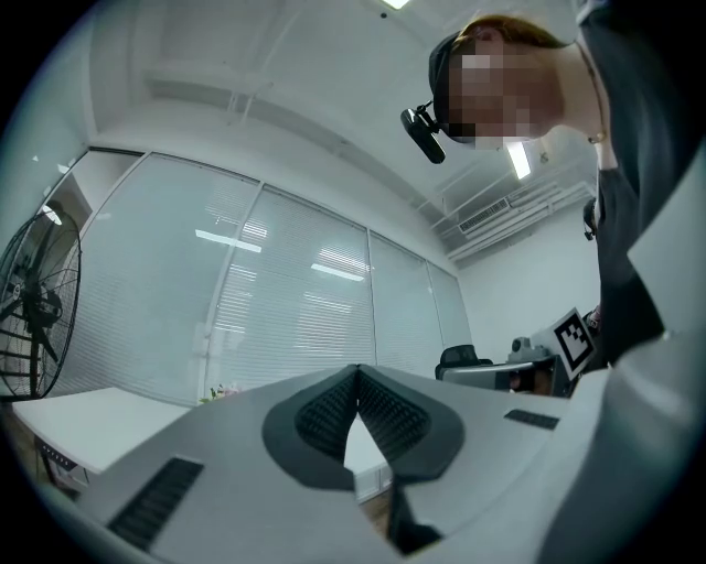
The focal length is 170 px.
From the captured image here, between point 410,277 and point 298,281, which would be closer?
point 298,281

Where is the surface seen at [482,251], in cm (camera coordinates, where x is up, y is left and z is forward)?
(53.3, -225.8, 245.1)

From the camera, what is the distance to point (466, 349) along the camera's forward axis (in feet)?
3.49

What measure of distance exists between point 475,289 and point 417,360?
1888 millimetres

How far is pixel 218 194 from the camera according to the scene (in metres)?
0.89

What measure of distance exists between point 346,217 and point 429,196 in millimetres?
1611

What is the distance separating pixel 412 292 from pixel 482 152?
2.13 metres

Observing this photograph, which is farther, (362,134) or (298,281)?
(362,134)

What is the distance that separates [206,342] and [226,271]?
394mm

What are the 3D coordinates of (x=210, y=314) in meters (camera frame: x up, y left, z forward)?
(-0.164, 0.722, 0.681)

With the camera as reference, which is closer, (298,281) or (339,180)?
(298,281)

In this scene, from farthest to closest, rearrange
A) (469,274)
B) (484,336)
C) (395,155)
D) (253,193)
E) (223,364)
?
(469,274) → (484,336) → (395,155) → (253,193) → (223,364)

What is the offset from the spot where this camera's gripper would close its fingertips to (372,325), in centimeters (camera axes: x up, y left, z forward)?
(-28.1, -13.9, 113.7)

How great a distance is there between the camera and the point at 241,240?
2.988 feet

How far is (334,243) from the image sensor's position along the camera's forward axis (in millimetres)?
1336

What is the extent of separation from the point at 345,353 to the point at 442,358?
0.80 meters

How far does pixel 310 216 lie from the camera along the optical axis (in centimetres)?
130.0

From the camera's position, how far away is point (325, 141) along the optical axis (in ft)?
5.53

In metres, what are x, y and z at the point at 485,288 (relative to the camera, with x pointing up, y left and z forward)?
(-0.096, -2.152, 2.279)

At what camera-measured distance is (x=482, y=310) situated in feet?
7.31

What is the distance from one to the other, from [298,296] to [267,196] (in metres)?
0.84

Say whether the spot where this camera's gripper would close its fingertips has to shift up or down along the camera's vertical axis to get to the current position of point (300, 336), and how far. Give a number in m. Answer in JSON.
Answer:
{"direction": "down", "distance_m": 0.266}

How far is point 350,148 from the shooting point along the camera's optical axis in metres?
1.78

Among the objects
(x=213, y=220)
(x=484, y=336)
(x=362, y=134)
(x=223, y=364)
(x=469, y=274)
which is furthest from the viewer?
(x=469, y=274)

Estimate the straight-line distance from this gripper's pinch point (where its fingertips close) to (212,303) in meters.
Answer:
0.95

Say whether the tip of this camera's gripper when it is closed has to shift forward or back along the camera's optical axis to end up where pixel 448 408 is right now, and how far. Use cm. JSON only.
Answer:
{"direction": "back", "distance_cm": 6.1}

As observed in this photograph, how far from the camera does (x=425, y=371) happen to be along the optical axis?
138.1 centimetres
